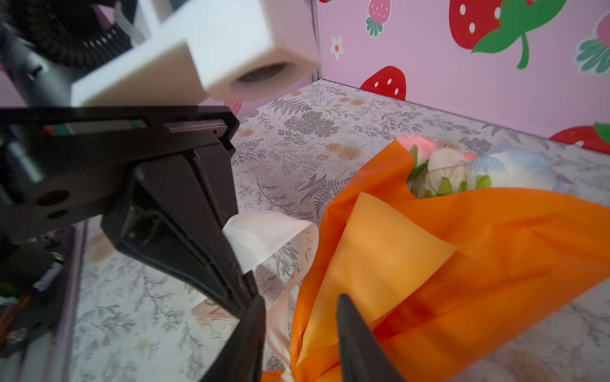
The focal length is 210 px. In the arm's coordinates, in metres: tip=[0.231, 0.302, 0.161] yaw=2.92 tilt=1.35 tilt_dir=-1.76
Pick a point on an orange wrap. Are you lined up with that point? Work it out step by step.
Orange wrap: pixel (530, 239)
Going straight down, the gripper lands at: (314, 362)
Gap right in the picture ≈ 0.161 m
Gap up in the picture ≈ 0.054 m
Picture right, in the arm's axes = (cos(yaw), sin(yaw)) = (cos(2.92), sin(2.92)) = (-0.976, 0.220)
Picture up, in the arm's axes = (-sin(yaw), cos(yaw)) = (-0.220, -0.976)
Move = gap right × picture right + gap up × picture up = 0.161 × (-0.976, 0.220) + 0.054 × (-0.220, -0.976) = (-0.169, -0.017) m
Goal = tip + move = (0.231, 0.302) + (-0.169, -0.017) = (0.062, 0.285) m
Length of the move = √((-0.169)² + (-0.017)²) = 0.170 m
Lined up (within 0.02 m)? 0.170 ≥ 0.02, so no
